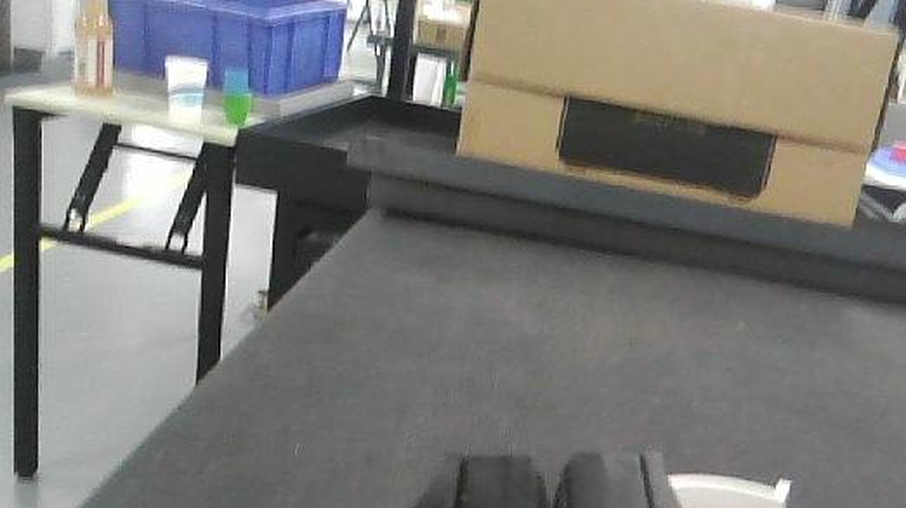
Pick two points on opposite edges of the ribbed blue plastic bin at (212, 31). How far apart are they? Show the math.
Physical size ≈ 50.4 cm
Opposite edges: (112, 15), (341, 52)
Size in pixels = sqrt((341 - 112)^2 + (52 - 15)^2) = 232 px
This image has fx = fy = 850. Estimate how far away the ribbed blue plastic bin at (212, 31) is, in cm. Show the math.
Depth = focal length * physical size / size in pixels = 850 * 50.4 / 232 = 184.7 cm
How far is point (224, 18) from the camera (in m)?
1.641
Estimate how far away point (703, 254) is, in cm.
101.8
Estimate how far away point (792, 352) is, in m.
0.799
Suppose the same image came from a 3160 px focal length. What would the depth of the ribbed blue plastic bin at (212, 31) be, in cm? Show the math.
Depth = focal length * physical size / size in pixels = 3160 * 50.4 / 232 = 686.5 cm
